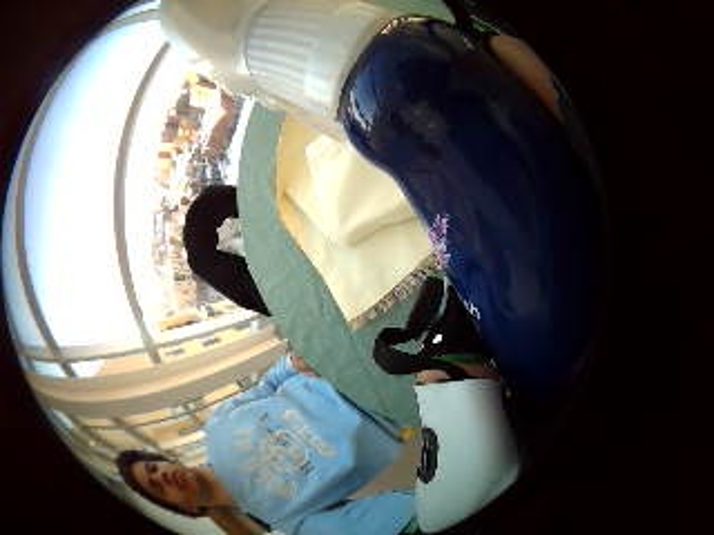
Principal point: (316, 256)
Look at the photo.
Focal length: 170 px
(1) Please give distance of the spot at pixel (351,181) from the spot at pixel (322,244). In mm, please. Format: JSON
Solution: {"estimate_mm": 109}
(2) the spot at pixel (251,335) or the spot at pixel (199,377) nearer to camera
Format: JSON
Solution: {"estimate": "spot at pixel (199,377)"}
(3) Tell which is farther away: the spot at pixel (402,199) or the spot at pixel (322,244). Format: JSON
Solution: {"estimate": "spot at pixel (322,244)"}
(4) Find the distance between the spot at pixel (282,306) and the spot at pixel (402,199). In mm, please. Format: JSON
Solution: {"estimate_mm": 308}
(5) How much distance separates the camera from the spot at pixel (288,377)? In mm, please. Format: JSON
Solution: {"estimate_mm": 468}
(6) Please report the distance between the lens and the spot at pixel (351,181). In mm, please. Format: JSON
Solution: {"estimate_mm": 173}
